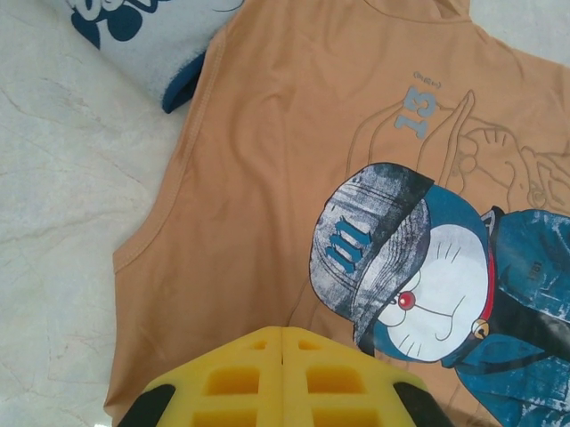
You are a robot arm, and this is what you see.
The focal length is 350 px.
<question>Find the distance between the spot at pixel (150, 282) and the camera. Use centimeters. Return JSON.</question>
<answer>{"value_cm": 24.9}</answer>
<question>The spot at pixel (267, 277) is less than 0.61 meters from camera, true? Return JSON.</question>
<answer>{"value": true}</answer>
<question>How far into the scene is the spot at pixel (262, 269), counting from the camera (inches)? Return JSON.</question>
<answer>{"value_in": 10.3}</answer>
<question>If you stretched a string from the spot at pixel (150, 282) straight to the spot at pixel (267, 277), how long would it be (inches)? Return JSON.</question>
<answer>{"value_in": 3.3}</answer>
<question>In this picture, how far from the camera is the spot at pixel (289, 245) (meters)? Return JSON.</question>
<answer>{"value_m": 0.268}</answer>
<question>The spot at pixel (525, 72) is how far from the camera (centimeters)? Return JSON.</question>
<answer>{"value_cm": 32.3}</answer>
